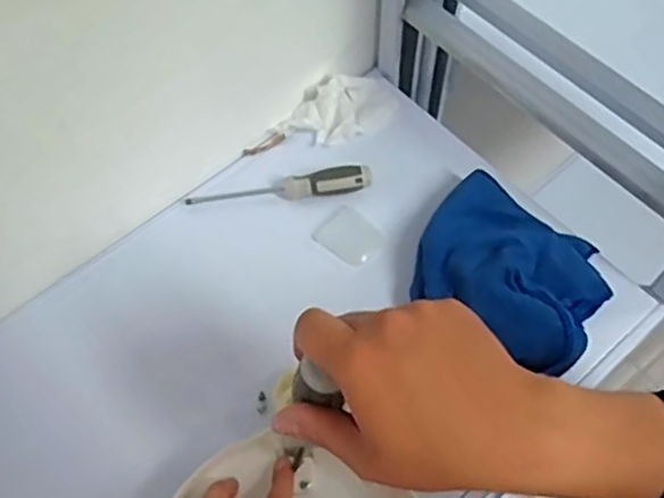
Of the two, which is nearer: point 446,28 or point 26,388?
point 26,388

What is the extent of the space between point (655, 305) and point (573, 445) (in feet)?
1.297

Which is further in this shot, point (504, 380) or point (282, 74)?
point (282, 74)

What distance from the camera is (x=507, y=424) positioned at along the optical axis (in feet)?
1.041

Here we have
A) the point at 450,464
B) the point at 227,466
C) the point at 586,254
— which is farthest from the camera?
the point at 586,254

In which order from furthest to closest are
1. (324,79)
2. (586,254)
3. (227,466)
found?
(324,79) → (586,254) → (227,466)

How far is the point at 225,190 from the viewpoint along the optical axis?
728 millimetres

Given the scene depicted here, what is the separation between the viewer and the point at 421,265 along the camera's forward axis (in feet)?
2.091

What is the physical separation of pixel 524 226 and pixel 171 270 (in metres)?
0.346

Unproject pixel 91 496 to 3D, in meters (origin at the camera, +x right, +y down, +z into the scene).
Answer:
(-0.200, 0.206, 0.577)

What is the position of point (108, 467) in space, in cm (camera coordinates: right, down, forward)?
(-19.1, 18.7, 59.3)

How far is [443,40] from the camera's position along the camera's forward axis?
0.700 m

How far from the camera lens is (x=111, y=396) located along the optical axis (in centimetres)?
63.0

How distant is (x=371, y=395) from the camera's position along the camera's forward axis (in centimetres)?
32.7

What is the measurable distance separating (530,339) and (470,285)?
0.218ft

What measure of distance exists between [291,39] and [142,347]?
0.351 metres

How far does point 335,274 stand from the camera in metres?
0.672

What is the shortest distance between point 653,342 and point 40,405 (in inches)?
59.72

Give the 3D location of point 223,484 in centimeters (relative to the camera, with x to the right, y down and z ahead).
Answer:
(-8.1, 17.6, 51.7)

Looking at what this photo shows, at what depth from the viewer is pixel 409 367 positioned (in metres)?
0.328

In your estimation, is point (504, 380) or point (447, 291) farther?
point (447, 291)

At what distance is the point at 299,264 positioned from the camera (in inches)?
26.76

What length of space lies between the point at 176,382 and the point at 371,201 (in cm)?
25.7
